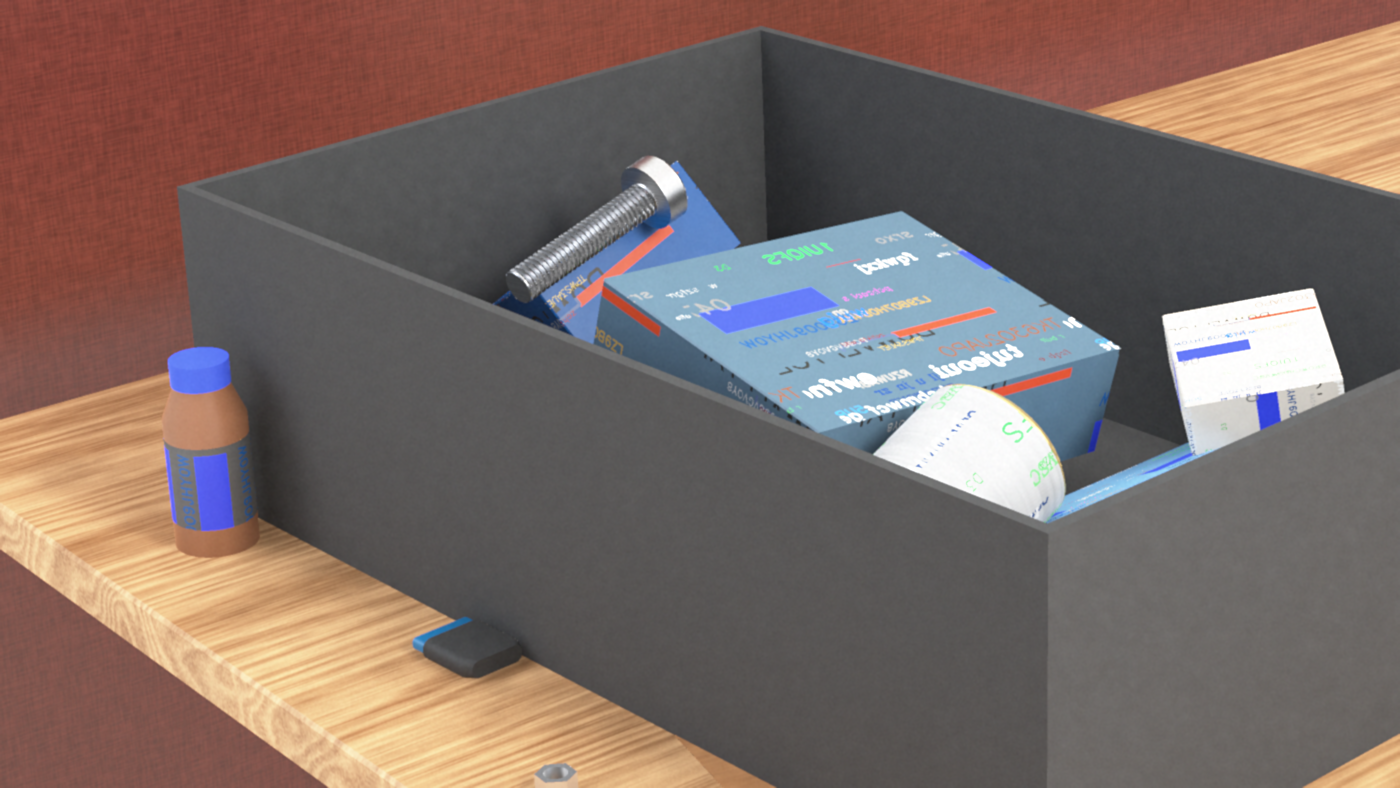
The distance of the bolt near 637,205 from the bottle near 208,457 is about 0.3 meters.
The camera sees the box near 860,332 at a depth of 1.4 meters.
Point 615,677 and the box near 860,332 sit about 0.2 meters from each other.
